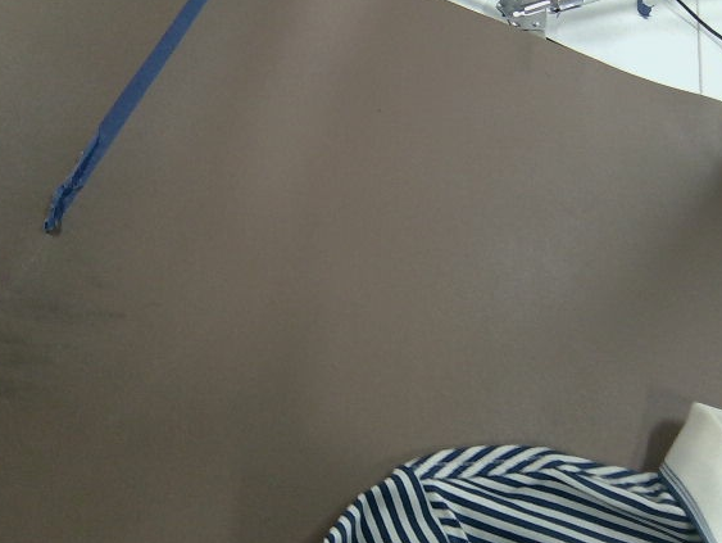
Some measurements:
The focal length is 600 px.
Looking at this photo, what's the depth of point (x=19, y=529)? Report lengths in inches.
8.1in
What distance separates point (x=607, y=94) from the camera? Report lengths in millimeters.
392mm
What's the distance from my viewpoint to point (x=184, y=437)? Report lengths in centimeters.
23.3cm
